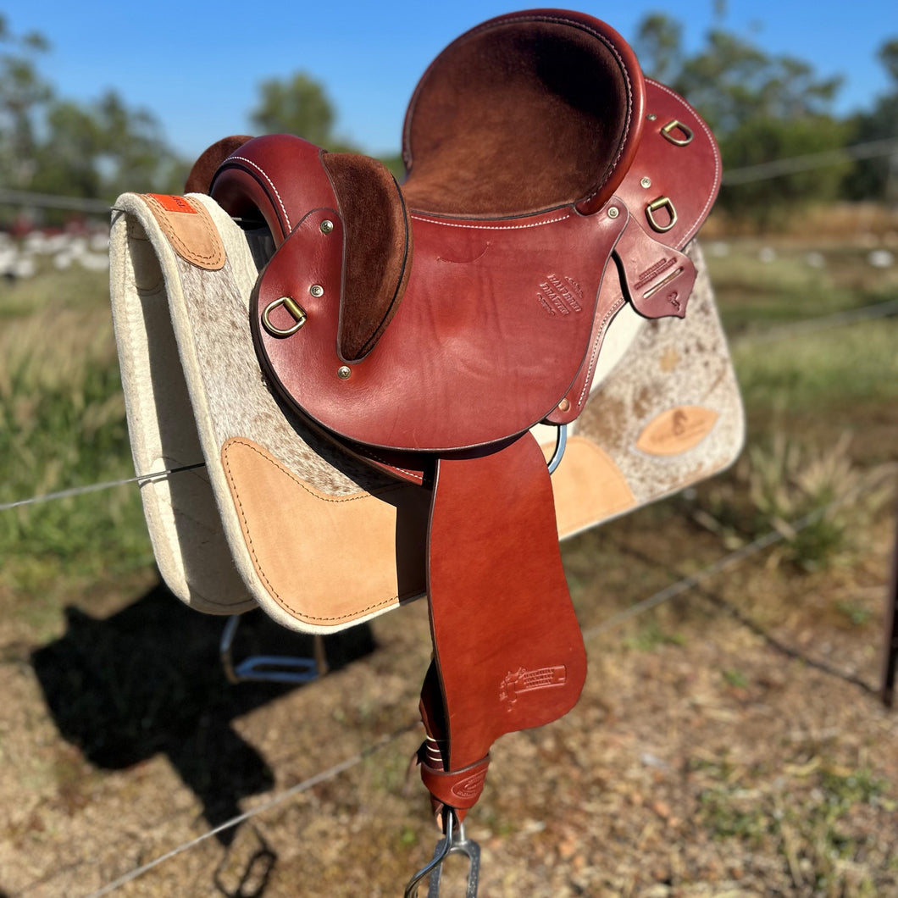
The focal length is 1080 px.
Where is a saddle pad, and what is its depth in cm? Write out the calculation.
Pixel: (317, 490)
Opposite edges: (129, 422), (734, 453)
Size in pixels = √((734 − 129)² + (453 − 422)²) = 606 px
Physical size ≈ 74.0 cm
Depth = focal length × physical size ÷ size in pixels = 1080 × 74.0 ÷ 606 = 131.9 cm
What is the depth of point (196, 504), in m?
1.367
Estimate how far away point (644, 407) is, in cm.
170.6
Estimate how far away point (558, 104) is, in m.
1.543
